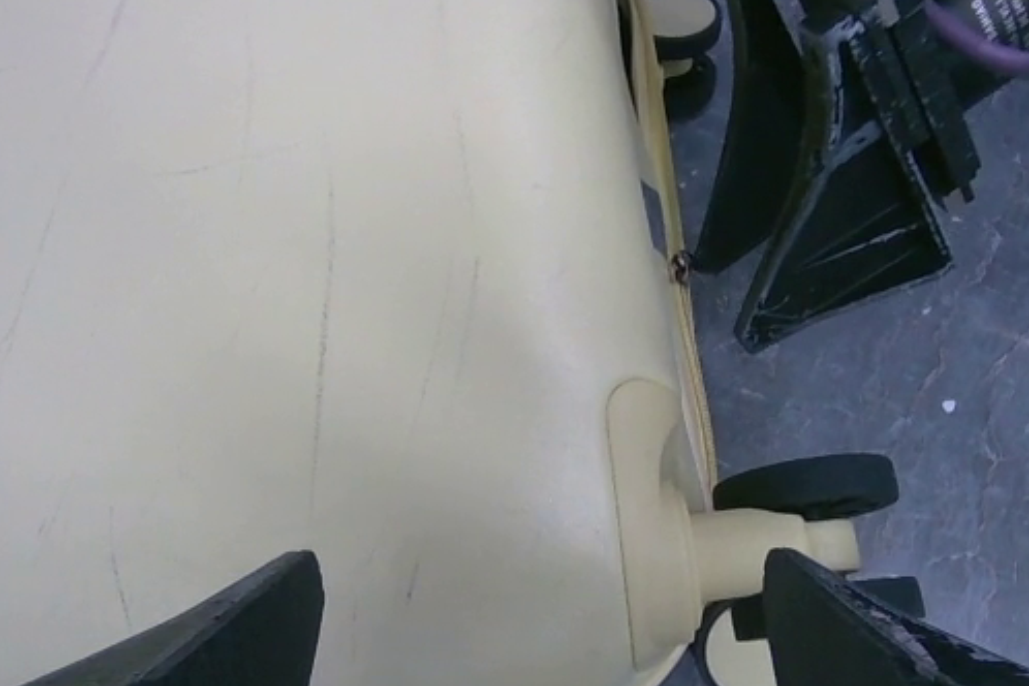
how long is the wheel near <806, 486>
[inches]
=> Taking its longest dimension, the wheel near <806, 486> measures about 2.0 in.
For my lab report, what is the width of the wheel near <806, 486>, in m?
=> Side to side, the width of the wheel near <806, 486> is about 0.018 m.
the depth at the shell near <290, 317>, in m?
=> The shell near <290, 317> has a depth from the camera of 0.219 m.
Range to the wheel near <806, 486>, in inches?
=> From the lens, the wheel near <806, 486> is about 8.9 in away.
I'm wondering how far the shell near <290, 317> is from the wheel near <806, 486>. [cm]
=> The distance of the wheel near <806, 486> from the shell near <290, 317> is about 15.1 cm.
